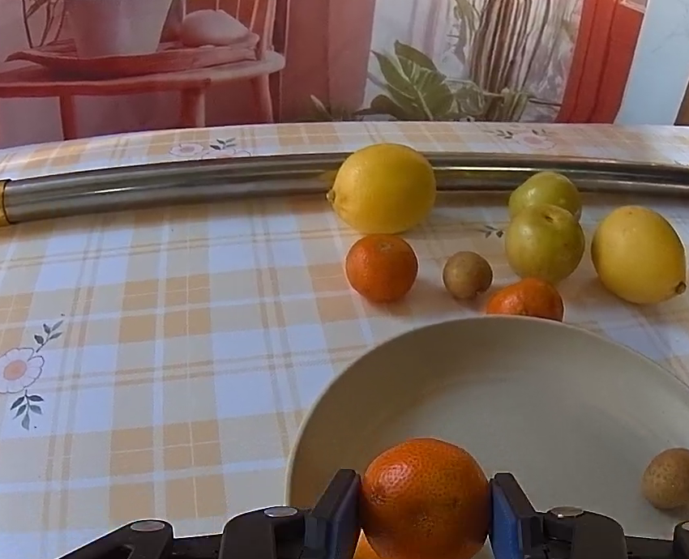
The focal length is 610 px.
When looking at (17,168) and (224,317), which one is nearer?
(224,317)

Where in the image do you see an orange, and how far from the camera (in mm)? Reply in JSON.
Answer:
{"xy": [425, 499], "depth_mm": 131}

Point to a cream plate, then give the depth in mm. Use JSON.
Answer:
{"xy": [514, 377], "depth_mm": 274}

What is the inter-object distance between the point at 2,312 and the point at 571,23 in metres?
0.764

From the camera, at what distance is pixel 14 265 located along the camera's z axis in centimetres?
33.8

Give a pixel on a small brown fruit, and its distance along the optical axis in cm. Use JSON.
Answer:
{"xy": [674, 479], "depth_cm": 21.4}

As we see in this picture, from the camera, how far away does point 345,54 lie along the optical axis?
2.541 ft

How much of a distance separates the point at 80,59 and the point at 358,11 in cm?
36.9

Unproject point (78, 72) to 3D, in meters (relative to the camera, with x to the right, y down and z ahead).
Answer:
(-0.360, -0.280, 0.725)

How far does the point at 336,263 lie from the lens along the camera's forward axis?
0.351 meters

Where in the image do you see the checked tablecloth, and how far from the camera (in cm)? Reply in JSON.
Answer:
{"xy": [68, 321], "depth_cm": 30.3}

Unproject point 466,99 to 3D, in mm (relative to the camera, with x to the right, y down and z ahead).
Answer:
(166, -257, 818)

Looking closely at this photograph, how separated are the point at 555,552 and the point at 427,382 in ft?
0.561

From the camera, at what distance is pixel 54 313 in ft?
1.006

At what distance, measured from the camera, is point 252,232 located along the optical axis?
1.225ft

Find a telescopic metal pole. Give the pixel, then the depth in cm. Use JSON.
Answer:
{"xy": [190, 187], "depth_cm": 38.4}

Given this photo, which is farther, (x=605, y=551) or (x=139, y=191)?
(x=139, y=191)

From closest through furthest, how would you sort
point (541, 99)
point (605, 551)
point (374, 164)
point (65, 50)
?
1. point (605, 551)
2. point (374, 164)
3. point (65, 50)
4. point (541, 99)

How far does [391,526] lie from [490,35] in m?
0.763

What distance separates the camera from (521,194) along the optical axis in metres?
0.369

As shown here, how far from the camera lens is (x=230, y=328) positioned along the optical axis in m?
0.305

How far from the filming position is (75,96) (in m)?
0.746
